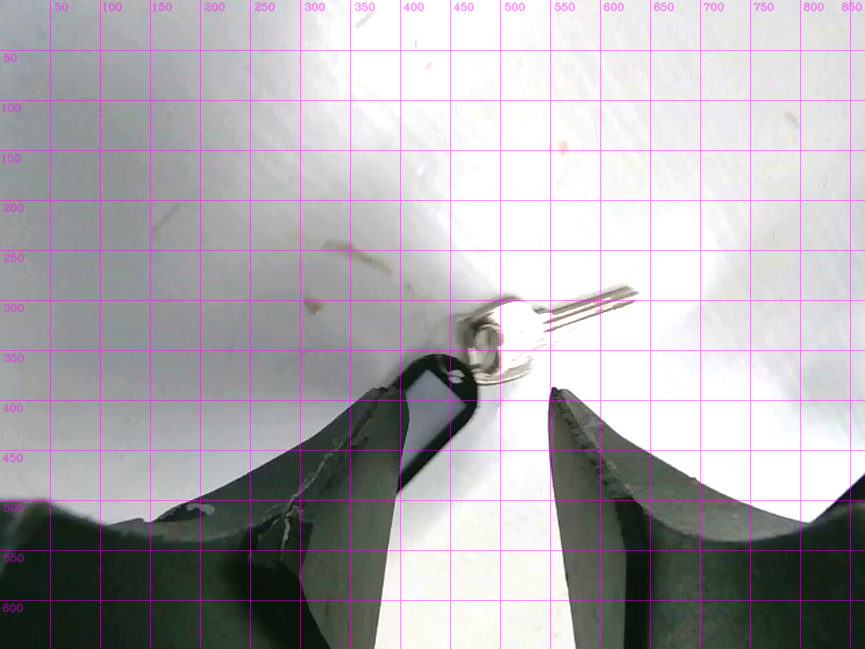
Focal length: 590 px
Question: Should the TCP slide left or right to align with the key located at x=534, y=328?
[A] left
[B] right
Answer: B

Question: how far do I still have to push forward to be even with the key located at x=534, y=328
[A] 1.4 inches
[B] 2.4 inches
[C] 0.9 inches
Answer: C

